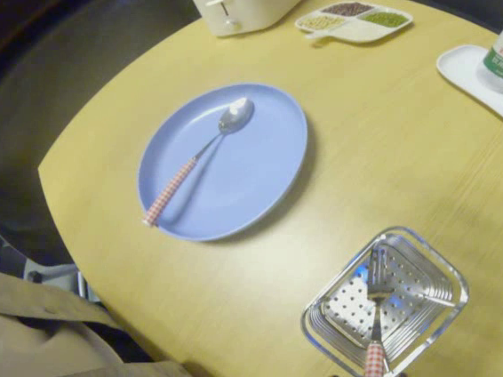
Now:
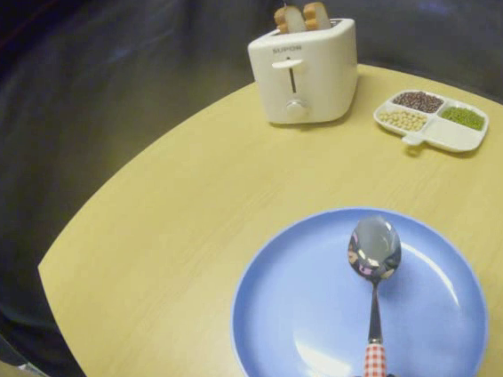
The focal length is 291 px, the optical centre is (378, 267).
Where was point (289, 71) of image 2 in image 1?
[220, 4]
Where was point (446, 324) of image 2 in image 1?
[282, 170]
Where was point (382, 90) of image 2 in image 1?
[321, 2]
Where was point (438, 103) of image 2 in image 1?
[366, 9]
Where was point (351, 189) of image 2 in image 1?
[253, 78]
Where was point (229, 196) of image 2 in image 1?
[172, 94]
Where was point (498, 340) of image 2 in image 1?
[329, 189]
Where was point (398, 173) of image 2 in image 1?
[295, 63]
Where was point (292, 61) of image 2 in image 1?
out of view
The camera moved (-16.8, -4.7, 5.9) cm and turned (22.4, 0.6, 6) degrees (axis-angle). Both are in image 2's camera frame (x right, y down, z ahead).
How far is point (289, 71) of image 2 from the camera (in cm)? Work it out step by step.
In image 1: (220, 4)
Lens distortion: too large to triangulate
Depth ~ 26.8 cm
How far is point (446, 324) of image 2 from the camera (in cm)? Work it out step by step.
In image 1: (282, 170)
Lens distortion: too large to triangulate
Depth ~ 24.0 cm
